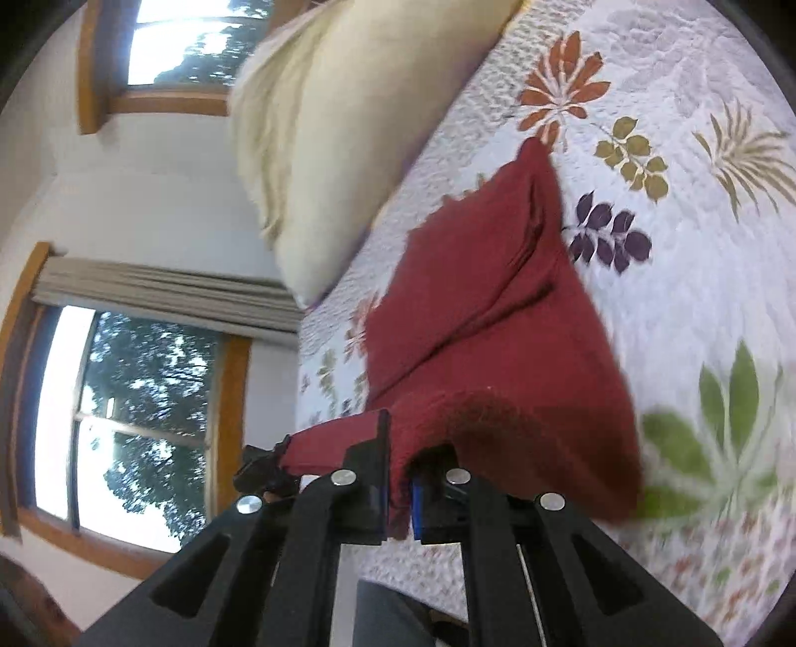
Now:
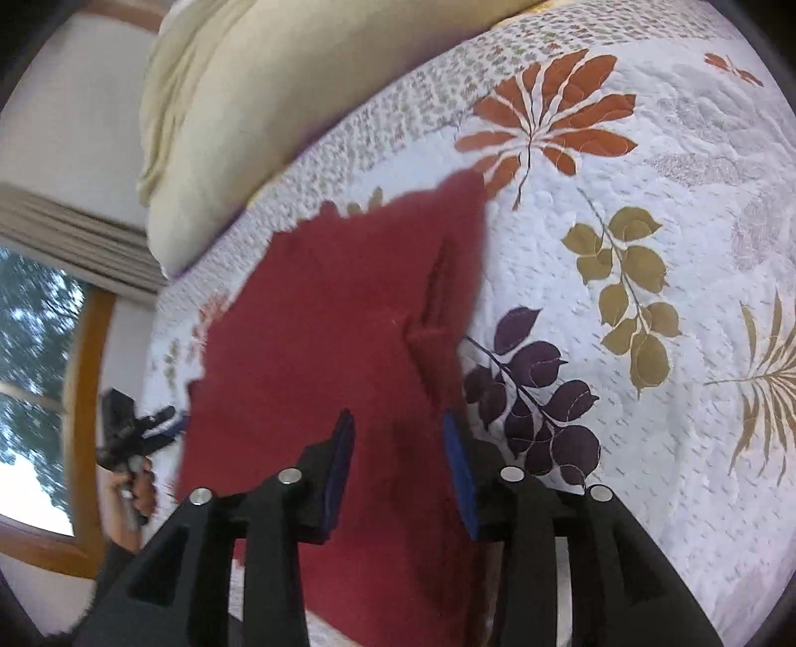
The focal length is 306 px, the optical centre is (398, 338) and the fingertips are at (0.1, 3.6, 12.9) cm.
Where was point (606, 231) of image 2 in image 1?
[613, 138]
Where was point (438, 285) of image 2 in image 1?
[537, 205]
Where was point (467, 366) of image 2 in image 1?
[569, 242]
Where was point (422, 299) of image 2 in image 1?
[531, 215]
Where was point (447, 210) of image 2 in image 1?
[528, 166]
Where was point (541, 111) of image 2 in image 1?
[557, 87]
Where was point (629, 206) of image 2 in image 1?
[618, 118]
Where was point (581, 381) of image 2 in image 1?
[624, 210]
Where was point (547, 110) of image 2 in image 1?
[560, 84]
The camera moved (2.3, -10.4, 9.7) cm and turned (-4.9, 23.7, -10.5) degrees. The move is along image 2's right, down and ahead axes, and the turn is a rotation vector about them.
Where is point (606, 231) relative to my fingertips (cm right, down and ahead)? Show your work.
Match in image 1: (613, 138)
Lens distortion: too large to triangulate
Estimated depth ~ 12.6 cm
Right of the camera ~ 10.9 cm
Down from the camera ~ -5.7 cm
Offset = (right, down, depth) - fingertips = (10.9, -5.7, 12.6) - (0.1, 3.6, 12.9) = (10.8, -9.3, -0.3) cm
Between the fingers? no
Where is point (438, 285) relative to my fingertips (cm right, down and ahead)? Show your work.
Match in image 1: (537, 205)
Lens distortion: too large to triangulate
Estimated depth ~ 18.0 cm
Right of the camera = (x - centre x) * depth / focal length = (438 - 398) * 18.0 / 306 = 2.4 cm
Down from the camera = (y - centre y) * depth / focal length = (285 - 338) * 18.0 / 306 = -3.1 cm
Offset = (right, down, depth) - fingertips = (2.4, -3.1, 18.0) - (0.1, 3.6, 12.9) = (2.3, -6.7, 5.1) cm
Between the fingers? no
